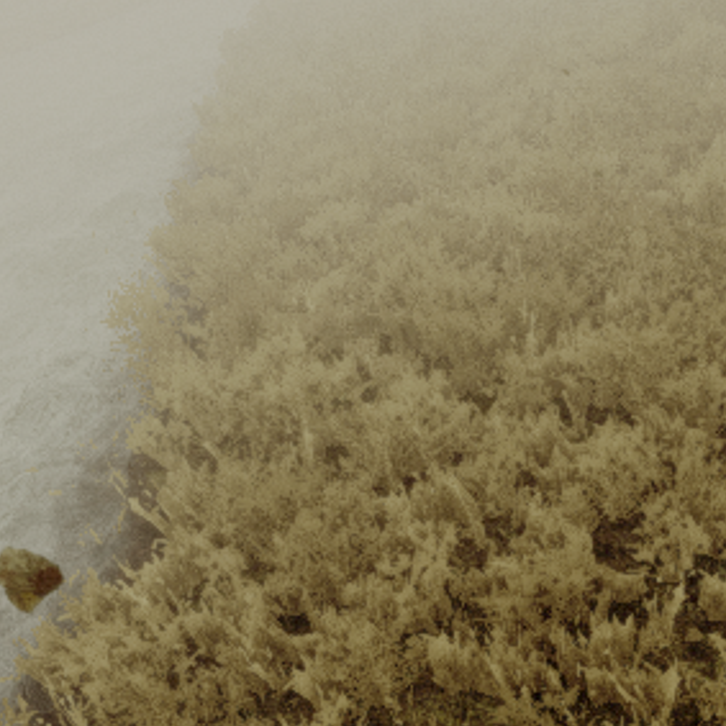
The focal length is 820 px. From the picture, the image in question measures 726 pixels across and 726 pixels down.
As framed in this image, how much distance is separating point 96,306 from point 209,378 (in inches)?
151

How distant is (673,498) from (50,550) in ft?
13.3

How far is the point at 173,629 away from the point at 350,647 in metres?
0.92

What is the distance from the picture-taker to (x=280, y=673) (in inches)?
157

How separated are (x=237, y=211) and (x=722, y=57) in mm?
5595

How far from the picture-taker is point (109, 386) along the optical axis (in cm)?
743

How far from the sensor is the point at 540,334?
17.6 ft

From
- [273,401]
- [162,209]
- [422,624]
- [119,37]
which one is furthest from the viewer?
[119,37]

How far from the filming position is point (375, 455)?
15.4ft

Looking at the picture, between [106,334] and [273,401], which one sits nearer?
[273,401]

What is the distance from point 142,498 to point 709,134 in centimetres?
622

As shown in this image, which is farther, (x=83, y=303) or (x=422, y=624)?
(x=83, y=303)

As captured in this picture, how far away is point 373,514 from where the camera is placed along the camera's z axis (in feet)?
14.0

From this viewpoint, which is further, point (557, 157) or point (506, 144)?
point (506, 144)

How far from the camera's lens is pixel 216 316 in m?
6.44

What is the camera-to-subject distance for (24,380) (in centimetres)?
813

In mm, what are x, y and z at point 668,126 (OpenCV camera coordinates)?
(3032, -2275, 8241)

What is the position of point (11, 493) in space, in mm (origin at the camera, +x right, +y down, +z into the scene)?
(-2665, 1037, 6381)

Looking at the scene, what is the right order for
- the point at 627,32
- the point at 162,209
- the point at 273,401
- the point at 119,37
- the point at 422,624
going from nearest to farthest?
the point at 422,624 < the point at 273,401 < the point at 627,32 < the point at 162,209 < the point at 119,37

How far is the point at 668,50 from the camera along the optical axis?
31.6 feet

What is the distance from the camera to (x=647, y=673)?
3448mm

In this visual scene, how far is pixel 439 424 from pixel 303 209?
13.6ft

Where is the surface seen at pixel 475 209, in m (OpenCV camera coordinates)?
(1.00, -1.28, 7.25)
